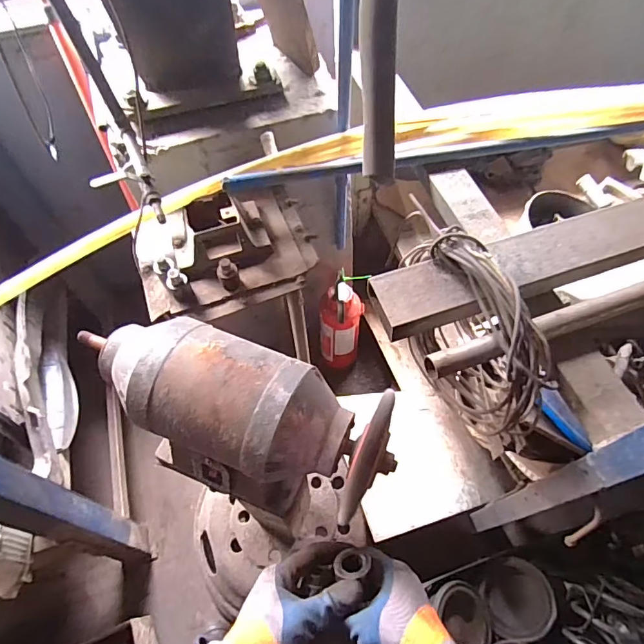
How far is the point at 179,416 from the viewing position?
16.95 inches

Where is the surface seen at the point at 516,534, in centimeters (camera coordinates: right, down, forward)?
(60.0, 65.6, 134.7)

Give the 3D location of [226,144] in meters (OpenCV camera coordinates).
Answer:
(-0.201, -0.376, 0.982)

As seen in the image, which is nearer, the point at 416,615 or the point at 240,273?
the point at 416,615

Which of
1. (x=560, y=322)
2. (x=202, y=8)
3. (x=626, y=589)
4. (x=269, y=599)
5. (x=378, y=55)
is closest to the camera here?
(x=269, y=599)

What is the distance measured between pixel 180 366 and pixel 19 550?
90.9cm

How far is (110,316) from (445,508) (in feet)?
4.413

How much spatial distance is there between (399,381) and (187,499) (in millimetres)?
766

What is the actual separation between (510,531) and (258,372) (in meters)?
1.262

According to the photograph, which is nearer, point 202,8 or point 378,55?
point 378,55

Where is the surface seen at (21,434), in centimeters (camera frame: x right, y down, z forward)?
(-71.5, 27.1, 110.6)

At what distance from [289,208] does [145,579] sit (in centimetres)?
116.5

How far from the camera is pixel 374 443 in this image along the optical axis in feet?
1.345

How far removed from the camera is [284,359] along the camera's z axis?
45.7cm

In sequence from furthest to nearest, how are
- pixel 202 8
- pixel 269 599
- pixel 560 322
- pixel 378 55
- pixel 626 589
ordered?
1. pixel 626 589
2. pixel 202 8
3. pixel 560 322
4. pixel 378 55
5. pixel 269 599

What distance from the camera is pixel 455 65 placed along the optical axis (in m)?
1.512

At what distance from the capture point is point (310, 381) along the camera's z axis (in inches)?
17.34

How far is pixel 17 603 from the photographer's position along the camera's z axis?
1539mm

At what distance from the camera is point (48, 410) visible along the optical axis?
4.166ft

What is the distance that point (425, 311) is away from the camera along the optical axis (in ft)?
2.234

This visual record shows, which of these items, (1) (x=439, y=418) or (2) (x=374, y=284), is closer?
(2) (x=374, y=284)

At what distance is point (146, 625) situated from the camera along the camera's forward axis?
1.214 metres

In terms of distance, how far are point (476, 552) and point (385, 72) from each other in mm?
1324
